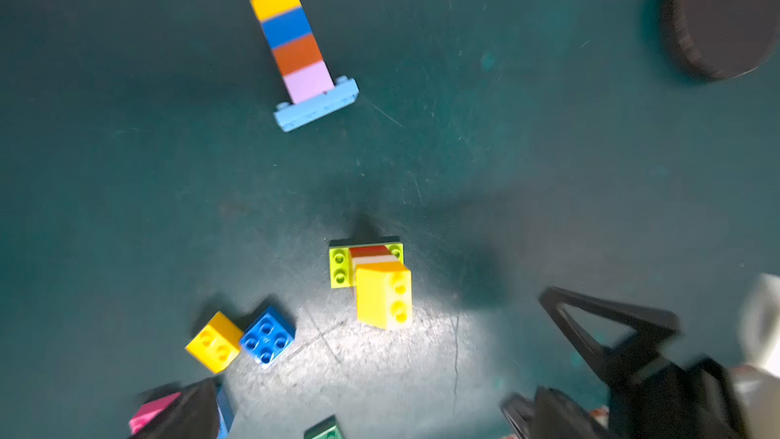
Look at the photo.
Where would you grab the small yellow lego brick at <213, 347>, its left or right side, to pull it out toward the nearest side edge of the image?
left

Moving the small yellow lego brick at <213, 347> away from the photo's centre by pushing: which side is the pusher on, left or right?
right

